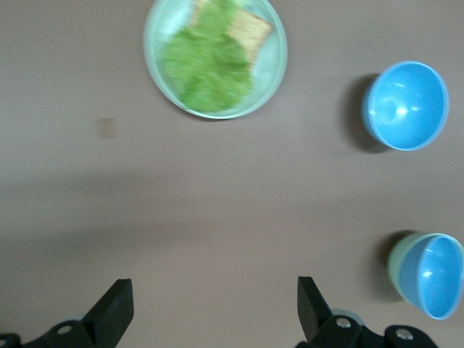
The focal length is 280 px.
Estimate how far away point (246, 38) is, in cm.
40.0
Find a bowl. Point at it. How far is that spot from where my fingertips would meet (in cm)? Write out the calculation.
Where the fingertips would meet: at (216, 283), depth ≈ 16.4 cm
Bowl: at (407, 101), depth ≈ 47.0 cm
Ahead = object depth - fingertip depth = 47.0 - 16.4 = 30.6 cm
Right of the fingertips ≈ 30.2 cm
Down from the fingertips ≈ -19.0 cm
Distance = √(ahead² + right² + down²) = √(30.6² + 30.2² + (-19.0)²) = 47.0 cm
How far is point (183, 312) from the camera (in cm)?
47.1
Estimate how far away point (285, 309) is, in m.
0.500
